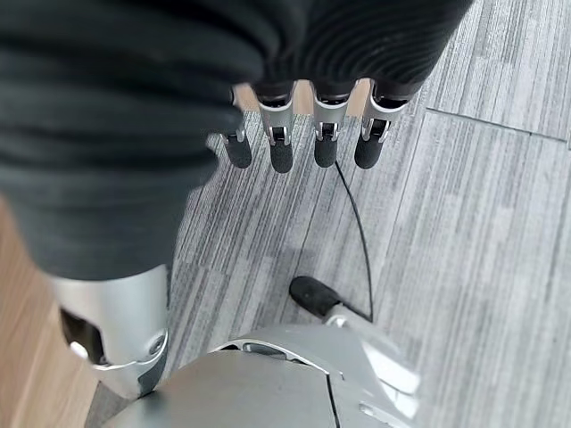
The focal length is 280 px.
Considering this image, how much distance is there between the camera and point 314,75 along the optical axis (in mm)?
80

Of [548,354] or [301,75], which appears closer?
[301,75]

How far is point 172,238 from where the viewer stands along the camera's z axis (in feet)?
0.236

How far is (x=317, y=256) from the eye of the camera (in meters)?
0.578

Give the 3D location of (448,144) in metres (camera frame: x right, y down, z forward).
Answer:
(0.362, -0.168, 0.572)

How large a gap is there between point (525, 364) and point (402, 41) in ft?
2.285

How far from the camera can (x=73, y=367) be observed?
0.542 m

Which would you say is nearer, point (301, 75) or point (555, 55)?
point (301, 75)

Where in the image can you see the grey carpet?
(483,223)

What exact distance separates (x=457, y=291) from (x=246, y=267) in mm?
415

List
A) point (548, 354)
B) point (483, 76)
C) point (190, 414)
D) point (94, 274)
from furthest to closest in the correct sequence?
point (483, 76) → point (548, 354) → point (190, 414) → point (94, 274)

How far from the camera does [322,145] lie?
18.3 cm

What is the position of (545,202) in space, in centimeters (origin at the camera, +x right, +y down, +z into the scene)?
(53.5, -4.8, 54.0)

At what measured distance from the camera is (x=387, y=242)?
22.29 inches

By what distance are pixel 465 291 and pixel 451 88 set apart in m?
0.414

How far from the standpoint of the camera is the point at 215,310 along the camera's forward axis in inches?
23.08

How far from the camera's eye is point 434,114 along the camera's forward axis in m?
0.582

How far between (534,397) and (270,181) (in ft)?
2.130
